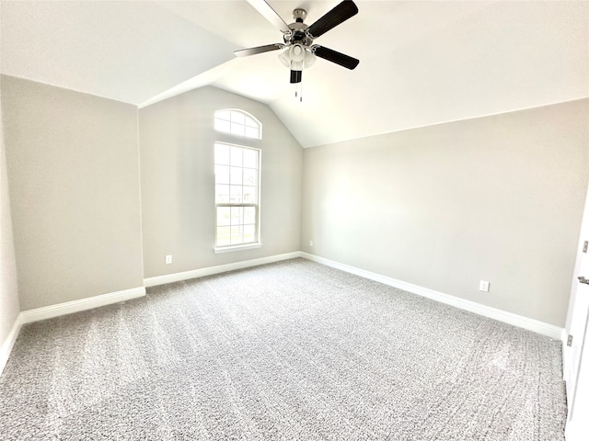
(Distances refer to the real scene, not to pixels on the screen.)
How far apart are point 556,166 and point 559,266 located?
1.00 m

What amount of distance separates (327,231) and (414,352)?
273 centimetres

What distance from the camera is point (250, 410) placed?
1424 mm

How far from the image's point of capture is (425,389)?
162cm

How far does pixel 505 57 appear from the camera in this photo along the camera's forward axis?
2078 mm

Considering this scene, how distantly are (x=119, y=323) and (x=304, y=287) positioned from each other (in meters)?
2.22

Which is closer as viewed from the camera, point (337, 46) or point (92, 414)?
point (92, 414)

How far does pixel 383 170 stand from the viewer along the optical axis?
3.64 metres

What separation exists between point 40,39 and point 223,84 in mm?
2009

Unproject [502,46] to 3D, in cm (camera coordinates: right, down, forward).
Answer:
(183, -153, 201)

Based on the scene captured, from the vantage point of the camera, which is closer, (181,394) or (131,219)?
(181,394)

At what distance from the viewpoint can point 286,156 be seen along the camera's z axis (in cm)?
462

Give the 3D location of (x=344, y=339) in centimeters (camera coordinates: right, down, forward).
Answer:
(48, 114, 219)

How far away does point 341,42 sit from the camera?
231cm

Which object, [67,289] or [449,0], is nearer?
[449,0]

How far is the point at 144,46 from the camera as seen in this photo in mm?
2057

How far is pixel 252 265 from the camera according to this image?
14.2 feet

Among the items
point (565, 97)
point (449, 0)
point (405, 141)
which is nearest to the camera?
point (449, 0)

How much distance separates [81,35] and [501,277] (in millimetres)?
4674

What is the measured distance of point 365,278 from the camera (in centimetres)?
386

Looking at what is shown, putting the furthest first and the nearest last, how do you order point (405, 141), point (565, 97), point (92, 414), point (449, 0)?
point (405, 141), point (565, 97), point (449, 0), point (92, 414)

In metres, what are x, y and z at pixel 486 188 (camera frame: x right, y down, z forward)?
(2.25, -0.37, 2.67)

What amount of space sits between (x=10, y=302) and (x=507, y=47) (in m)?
4.91
